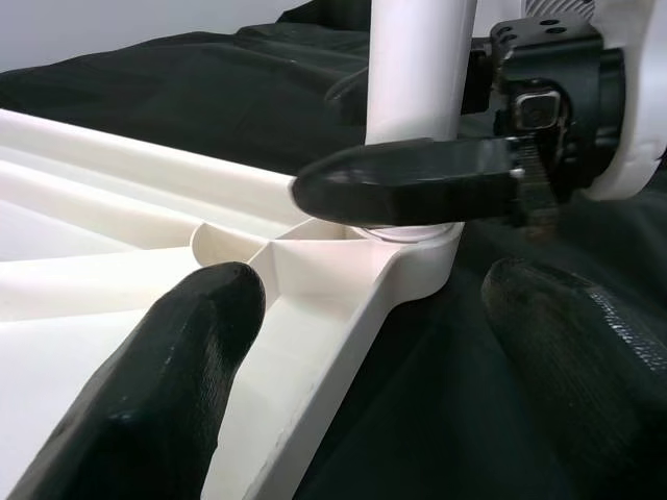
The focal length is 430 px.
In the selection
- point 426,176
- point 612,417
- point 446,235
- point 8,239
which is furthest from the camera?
point 8,239

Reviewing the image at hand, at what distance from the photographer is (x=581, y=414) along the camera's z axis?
68 mm

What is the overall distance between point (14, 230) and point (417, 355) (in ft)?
0.759

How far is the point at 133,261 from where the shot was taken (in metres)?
0.170

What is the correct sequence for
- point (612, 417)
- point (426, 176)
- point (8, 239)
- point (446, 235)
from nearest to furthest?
point (612, 417), point (426, 176), point (446, 235), point (8, 239)

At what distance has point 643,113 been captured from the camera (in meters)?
0.119

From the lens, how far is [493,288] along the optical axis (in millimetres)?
97

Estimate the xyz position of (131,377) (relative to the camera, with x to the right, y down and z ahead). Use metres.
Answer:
(-0.029, 0.018, 0.059)

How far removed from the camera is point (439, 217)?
0.127m

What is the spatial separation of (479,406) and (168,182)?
203mm

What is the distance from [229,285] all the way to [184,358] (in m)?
0.023

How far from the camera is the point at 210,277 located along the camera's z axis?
0.274 ft

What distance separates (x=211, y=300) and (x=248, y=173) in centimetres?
15.7

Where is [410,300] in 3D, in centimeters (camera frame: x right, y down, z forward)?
(3.3, 2.4, 19.3)

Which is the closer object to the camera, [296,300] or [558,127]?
[558,127]

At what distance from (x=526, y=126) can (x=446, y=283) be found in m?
0.101

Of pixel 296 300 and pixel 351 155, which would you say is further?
pixel 296 300

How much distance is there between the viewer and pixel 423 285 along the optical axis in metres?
0.188

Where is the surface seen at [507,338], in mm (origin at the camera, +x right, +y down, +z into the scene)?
(37, 20, 92)

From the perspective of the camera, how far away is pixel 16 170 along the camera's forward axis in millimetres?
249

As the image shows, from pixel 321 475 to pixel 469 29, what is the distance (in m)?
0.156

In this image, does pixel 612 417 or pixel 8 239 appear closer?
pixel 612 417

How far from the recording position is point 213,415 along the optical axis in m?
0.072
